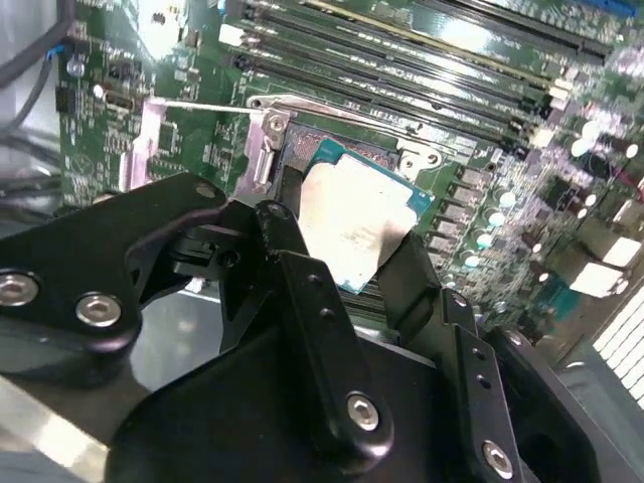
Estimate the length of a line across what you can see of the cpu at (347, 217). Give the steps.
Real size ≈ 4.3 cm
Edge pixels: (301, 189), (396, 247)
Size in the image = √((396 − 301)² + (247 − 189)²) = 111 px
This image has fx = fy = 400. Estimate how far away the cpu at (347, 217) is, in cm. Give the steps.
Distance from the camera = focal length × real size ÷ size in the image = 400 × 4.3 ÷ 111 = 15.5 cm
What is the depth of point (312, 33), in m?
0.180
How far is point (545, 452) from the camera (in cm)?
9.1
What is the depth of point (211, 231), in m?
0.104
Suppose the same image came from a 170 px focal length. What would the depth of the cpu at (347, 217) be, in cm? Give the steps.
Distance from the camera = focal length × real size ÷ size in the image = 170 × 4.3 ÷ 111 = 6.6 cm
